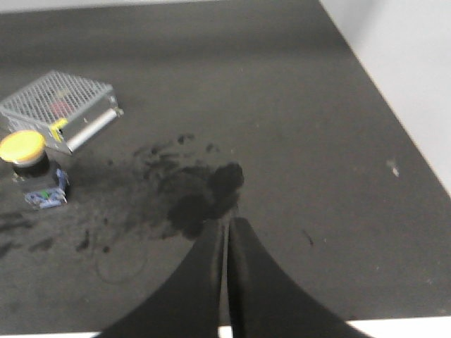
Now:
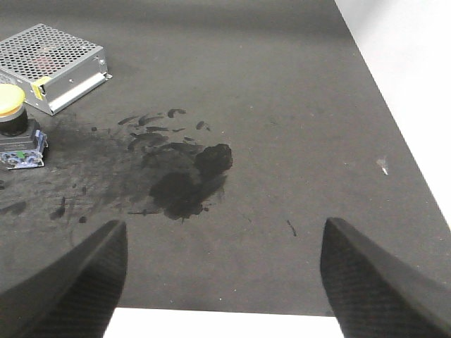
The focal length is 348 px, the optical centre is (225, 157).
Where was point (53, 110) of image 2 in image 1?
[72, 150]
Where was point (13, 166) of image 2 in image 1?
[38, 205]
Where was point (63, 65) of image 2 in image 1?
[77, 107]
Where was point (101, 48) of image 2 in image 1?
[111, 86]
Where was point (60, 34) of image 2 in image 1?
[73, 78]
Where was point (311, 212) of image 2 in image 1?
[325, 220]
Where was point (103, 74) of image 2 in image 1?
[115, 110]
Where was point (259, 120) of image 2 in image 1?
[266, 136]
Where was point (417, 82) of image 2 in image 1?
[416, 82]
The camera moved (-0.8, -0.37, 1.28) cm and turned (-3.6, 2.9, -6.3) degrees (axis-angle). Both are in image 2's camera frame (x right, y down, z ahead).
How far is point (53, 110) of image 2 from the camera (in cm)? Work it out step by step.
In image 1: (72, 150)
Lens distortion: small
Without the rotation = (72, 150) rotated by (3.6, -2.9, 6.3) degrees = (53, 109)
Disparity in y = 109 - 110 = -1 px, too small to triangulate
Depth ≈ 39.4 cm
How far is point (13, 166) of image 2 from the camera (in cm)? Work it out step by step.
In image 1: (38, 205)
Lens distortion: small
Without the rotation = (38, 205) rotated by (3.6, -2.9, 6.3) degrees = (13, 162)
Disparity in y = 162 - 166 = -4 px, too small to triangulate
Depth ≈ 34.0 cm
